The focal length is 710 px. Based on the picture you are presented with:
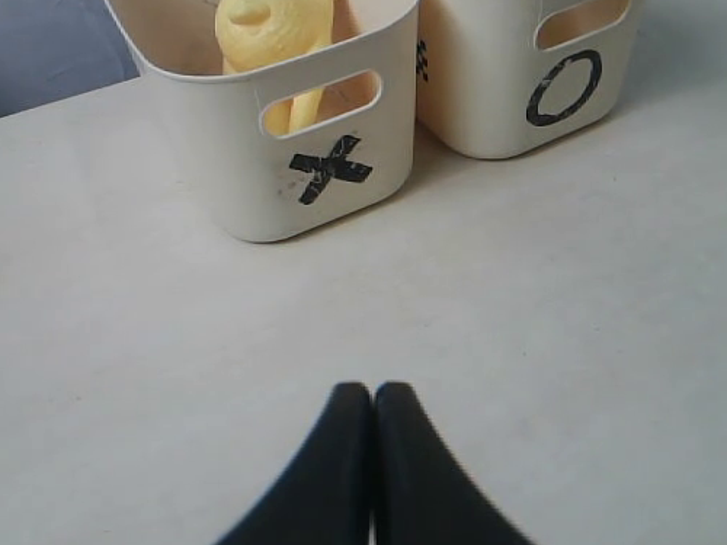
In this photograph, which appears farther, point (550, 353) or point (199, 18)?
point (199, 18)

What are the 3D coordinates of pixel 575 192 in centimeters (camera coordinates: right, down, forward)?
(15.1, -5.7, 51.0)

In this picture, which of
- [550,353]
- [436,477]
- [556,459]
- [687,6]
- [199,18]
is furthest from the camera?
[687,6]

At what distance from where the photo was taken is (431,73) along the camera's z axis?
508 mm

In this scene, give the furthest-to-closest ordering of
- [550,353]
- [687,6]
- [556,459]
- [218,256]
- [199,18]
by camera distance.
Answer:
[687,6], [199,18], [218,256], [550,353], [556,459]

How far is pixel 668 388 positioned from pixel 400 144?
0.740 feet

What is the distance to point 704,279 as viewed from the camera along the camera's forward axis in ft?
1.475

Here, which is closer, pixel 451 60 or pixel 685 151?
pixel 451 60

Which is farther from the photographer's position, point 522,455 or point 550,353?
point 550,353

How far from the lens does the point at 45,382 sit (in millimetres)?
438

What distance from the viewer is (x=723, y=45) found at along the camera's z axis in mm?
617

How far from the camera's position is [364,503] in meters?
0.087

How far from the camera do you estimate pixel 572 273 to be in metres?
0.460

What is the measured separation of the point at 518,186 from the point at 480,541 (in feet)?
1.529

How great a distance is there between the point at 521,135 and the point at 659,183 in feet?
0.337

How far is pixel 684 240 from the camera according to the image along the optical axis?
18.58 inches

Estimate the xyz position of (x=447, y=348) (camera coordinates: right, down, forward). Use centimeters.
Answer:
(5.0, 4.5, 43.0)

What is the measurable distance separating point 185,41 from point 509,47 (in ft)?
0.961

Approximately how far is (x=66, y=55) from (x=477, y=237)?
0.550m

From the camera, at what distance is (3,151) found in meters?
0.597

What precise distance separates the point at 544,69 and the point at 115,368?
33.9cm

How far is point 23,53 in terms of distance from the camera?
0.778 meters

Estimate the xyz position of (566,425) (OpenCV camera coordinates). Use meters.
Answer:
(0.109, 0.082, 0.391)
